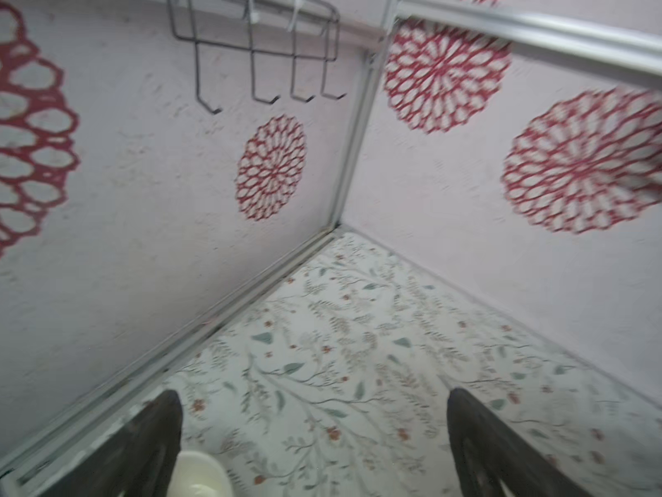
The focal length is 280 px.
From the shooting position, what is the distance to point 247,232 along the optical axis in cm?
46.0

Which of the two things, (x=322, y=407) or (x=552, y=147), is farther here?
(x=552, y=147)

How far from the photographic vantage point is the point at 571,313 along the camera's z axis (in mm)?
544

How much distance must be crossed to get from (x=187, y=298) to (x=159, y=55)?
0.297 m

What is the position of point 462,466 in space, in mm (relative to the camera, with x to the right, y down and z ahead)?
(40, 63, 88)

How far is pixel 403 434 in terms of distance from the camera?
348mm

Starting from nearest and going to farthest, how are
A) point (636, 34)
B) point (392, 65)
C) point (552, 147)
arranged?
point (636, 34) < point (552, 147) < point (392, 65)

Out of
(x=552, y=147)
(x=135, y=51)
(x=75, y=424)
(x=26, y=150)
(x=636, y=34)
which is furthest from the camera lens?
(x=552, y=147)

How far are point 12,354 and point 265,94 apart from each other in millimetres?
370

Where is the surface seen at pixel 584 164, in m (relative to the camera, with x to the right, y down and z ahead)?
(0.396, -0.124, 0.454)

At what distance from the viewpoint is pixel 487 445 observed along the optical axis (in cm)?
7.5

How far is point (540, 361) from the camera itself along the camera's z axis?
0.497m

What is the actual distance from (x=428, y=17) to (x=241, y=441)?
633mm

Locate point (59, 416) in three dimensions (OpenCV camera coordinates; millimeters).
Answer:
(-316, 184, 305)

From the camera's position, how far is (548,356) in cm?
51.0

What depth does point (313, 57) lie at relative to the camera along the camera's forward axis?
0.393 metres

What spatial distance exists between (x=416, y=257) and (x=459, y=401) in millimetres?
594

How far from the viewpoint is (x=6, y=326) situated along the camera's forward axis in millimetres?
230

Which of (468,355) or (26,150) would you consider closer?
(26,150)

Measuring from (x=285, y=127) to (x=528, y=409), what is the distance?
1.742ft

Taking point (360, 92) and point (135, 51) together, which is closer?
point (135, 51)

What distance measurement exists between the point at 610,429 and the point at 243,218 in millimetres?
623

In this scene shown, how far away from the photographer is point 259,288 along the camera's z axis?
48.3 cm
